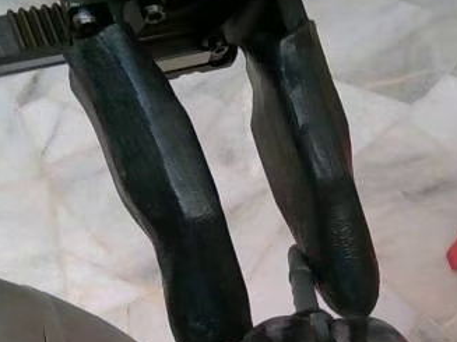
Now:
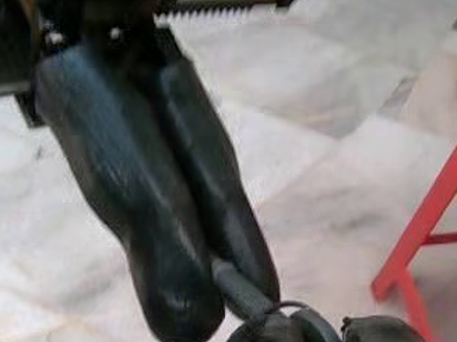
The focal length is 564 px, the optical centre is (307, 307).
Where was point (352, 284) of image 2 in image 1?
[427, 253]
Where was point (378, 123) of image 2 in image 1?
[452, 84]
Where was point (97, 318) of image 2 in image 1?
hidden
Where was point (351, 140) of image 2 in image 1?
[423, 103]
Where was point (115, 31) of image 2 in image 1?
moved
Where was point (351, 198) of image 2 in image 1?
[425, 165]
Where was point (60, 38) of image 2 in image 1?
moved
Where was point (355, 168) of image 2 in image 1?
[429, 132]
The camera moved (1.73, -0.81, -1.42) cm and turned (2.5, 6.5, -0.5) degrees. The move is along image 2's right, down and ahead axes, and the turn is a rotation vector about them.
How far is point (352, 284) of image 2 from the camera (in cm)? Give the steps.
Same point in image 1: (427, 253)
Lens distortion: small
With the camera's turn undone = (427, 253) rotated by (-2.5, -6.5, 0.5) degrees = (361, 279)
Shift in x = 361 − 352 = 9 px, too small to triangulate
Estimated depth ≈ 103.3 cm
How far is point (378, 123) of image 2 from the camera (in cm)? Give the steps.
Same point in image 1: (452, 84)
Lens distortion: small
With the camera's turn undone = (452, 84) rotated by (-2.5, -6.5, 0.5) degrees = (385, 118)
Shift in x = 385 − 378 = 7 px, too small to triangulate
Estimated depth ≈ 126.0 cm
